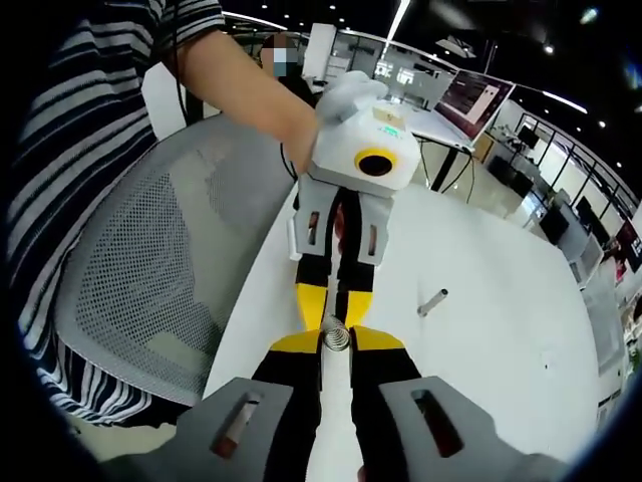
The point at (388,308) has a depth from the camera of 27 centimeters.
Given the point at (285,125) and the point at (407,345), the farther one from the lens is the point at (407,345).
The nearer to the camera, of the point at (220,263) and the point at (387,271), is the point at (220,263).
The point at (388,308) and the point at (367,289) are 13 centimeters apart.
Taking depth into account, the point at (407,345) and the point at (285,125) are 29 centimeters apart.
